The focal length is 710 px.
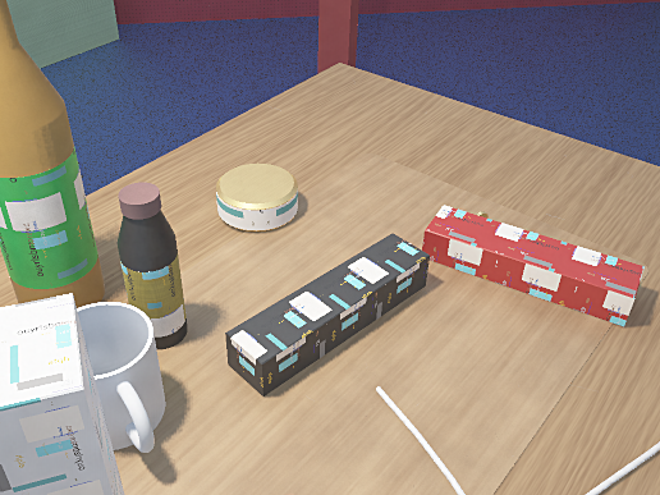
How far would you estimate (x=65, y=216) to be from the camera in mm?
556

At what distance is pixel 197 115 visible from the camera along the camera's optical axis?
265.9cm

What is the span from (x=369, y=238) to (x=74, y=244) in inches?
11.29

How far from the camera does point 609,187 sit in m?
0.81

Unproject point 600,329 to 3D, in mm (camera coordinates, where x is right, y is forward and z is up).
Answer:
(234, 623, -71)

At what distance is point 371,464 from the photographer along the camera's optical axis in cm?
50.6

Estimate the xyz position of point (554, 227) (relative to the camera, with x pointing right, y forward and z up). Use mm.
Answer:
(232, 741, 21)

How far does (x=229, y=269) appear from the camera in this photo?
67.1cm

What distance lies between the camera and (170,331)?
0.58 metres

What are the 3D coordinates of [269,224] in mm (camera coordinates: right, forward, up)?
(-62, 711, 23)

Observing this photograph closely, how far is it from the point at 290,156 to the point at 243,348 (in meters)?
0.35

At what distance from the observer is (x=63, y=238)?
22.18 inches

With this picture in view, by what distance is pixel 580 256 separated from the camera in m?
0.65

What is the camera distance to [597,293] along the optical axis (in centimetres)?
61.9
